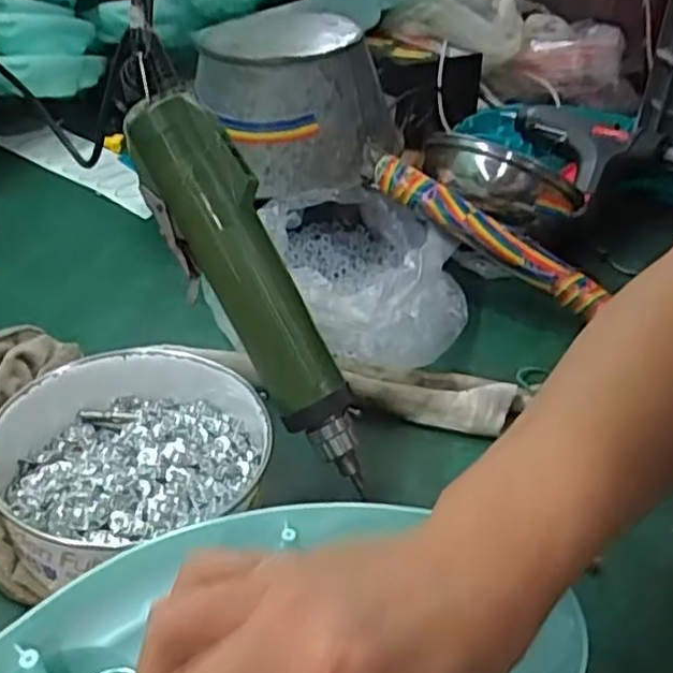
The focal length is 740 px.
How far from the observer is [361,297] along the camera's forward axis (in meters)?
0.44

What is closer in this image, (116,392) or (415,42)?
(116,392)

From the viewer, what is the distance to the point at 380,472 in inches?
16.95

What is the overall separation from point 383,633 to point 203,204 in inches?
9.50

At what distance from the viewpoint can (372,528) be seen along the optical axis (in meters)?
0.32

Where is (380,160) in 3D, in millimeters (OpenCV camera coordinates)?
(32, -129, 546)

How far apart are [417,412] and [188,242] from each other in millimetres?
178

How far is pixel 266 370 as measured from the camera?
392mm

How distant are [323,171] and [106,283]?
187 mm

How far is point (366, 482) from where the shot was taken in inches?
16.58

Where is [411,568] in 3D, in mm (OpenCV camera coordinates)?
(24, 75, 236)

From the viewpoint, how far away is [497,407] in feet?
1.52

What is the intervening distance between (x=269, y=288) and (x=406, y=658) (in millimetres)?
220

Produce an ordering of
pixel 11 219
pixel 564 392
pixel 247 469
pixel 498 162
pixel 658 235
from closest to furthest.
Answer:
pixel 564 392
pixel 247 469
pixel 498 162
pixel 11 219
pixel 658 235

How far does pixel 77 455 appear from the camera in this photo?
1.284 ft

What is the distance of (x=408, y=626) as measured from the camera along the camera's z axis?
21.5cm

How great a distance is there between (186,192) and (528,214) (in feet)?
0.92

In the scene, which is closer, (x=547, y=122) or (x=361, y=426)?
(x=361, y=426)

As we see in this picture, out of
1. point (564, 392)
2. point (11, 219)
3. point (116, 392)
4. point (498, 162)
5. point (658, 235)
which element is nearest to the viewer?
point (564, 392)

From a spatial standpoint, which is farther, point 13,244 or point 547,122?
point 547,122

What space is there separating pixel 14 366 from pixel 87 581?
6.23 inches

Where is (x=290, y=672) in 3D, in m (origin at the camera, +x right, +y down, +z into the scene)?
(-0.014, 0.099, 0.213)

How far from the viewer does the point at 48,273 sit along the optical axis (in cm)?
56.9
